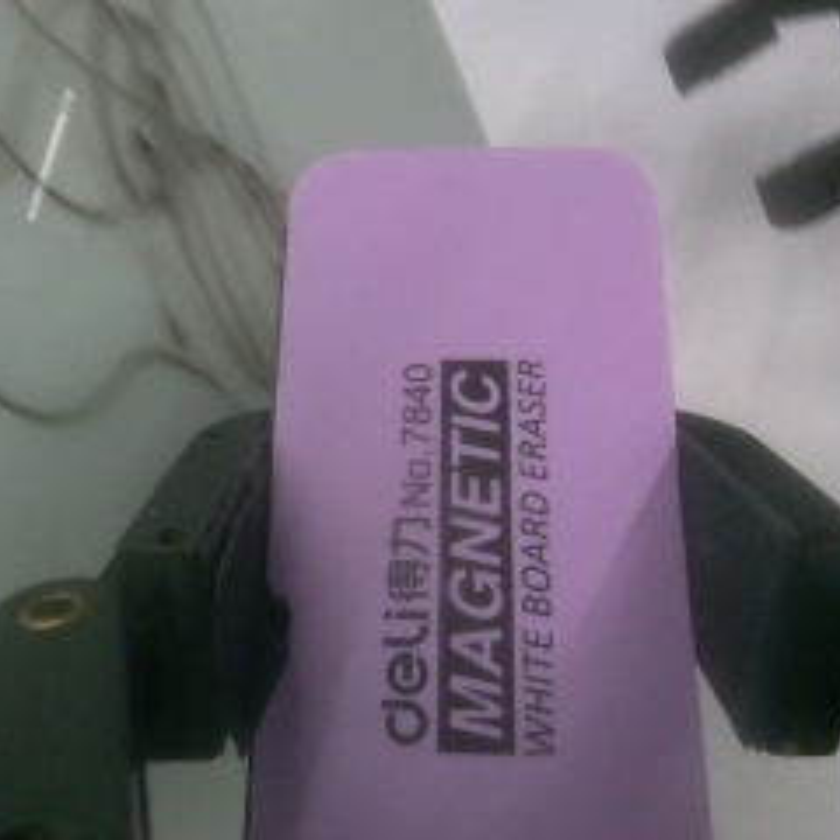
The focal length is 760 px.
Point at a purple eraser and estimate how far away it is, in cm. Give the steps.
Position in the image: (481, 715)
Edges: (274, 495), (677, 495)
Span in the image = 677 - 274 = 403 px
True span: about 4.4 cm
Distance from the camera = focal length * true span / span in the image = 760 * 4.4 / 403 = 8.3 cm
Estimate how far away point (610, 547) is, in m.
0.08
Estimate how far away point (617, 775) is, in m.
0.08
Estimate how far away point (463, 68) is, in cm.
41.6
